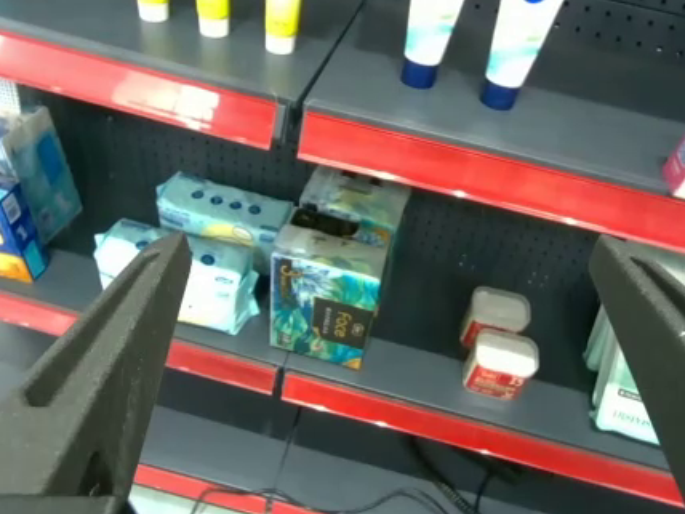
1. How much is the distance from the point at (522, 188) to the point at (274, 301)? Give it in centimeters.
35.1 centimeters
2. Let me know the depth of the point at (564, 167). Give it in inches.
16.7 inches
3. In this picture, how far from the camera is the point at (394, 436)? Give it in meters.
1.046 meters
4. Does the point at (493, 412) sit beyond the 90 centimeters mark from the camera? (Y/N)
N
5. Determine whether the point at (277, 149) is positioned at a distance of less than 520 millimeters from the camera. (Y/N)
N
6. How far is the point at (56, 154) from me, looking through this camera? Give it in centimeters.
78.7 centimeters
